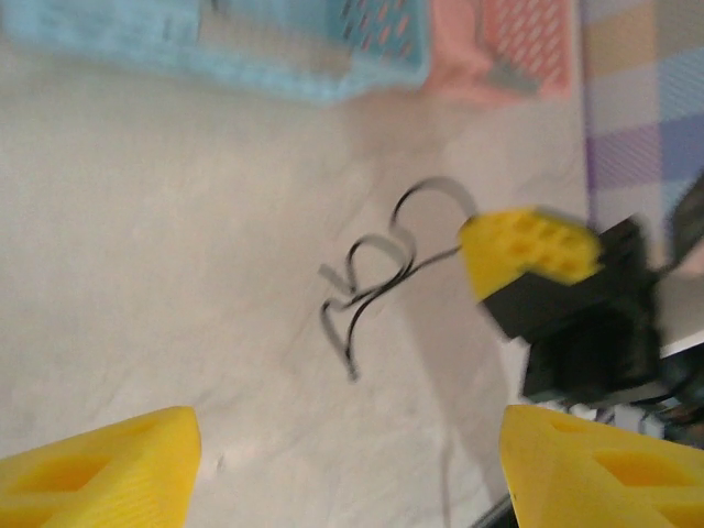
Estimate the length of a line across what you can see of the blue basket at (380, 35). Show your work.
Real span ≈ 19.3 cm
Opposite edges: (63, 51), (429, 51)
Span in pixels = 429 − 63 = 366 px
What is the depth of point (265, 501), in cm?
27.6
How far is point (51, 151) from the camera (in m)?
0.202
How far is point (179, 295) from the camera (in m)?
0.242
